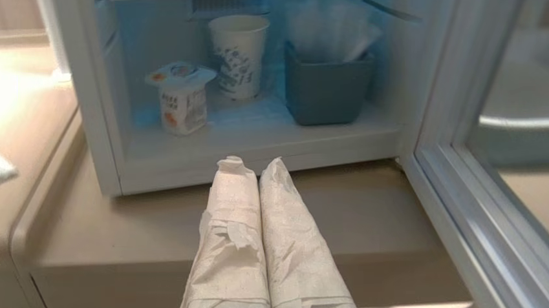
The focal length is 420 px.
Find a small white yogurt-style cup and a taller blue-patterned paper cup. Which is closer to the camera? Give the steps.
Small white yogurt-style cup: at (181, 98), depth: about 44.8 cm
Taller blue-patterned paper cup: at (238, 55), depth: about 50.3 cm
Compare the depths: 44.8 < 50.3
Answer: small white yogurt-style cup
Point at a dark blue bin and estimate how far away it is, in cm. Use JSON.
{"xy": [326, 82], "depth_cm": 44.5}
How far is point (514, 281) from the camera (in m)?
0.293
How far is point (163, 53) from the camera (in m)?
0.504
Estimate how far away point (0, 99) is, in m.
0.712
